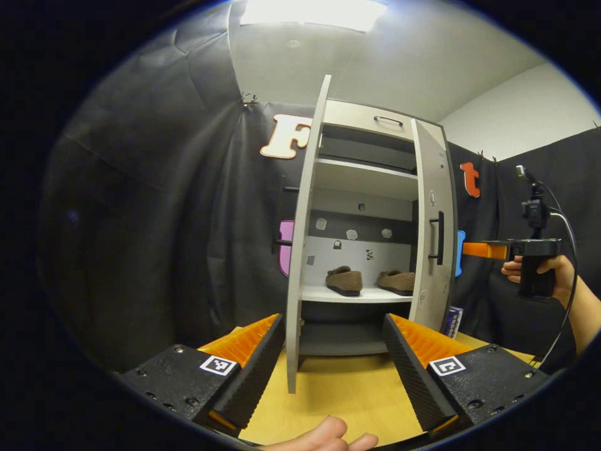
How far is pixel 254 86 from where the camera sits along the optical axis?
5.629 feet

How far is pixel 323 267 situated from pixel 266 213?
370 mm

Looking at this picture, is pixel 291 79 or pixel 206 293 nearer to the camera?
pixel 206 293

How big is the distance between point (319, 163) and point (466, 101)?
7.061 feet

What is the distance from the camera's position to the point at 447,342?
74 millimetres

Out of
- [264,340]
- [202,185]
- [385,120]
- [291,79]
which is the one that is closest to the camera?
[264,340]

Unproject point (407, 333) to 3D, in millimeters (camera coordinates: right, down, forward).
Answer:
(71, 87, 105)

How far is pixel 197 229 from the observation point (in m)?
0.72

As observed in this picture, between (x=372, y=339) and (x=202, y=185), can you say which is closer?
(x=372, y=339)

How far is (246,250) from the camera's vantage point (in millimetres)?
879

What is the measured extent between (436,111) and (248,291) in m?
2.63

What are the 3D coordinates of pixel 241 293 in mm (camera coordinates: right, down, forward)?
(-287, 353, 858)

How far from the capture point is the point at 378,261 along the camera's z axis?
801 millimetres

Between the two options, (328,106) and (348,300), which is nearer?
(348,300)

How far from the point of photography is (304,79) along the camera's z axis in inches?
60.42

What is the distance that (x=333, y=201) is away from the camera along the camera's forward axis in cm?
82.6

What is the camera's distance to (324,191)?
2.721 feet

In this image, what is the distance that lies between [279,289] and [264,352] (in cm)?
81.0

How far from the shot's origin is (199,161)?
66.4cm

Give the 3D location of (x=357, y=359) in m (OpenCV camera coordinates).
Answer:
(0.179, 0.557, 0.554)

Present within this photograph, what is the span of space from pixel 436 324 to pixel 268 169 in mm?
986

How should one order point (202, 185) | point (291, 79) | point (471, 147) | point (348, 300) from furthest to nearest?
point (291, 79) > point (471, 147) > point (202, 185) > point (348, 300)

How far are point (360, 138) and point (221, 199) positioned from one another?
66.4 cm
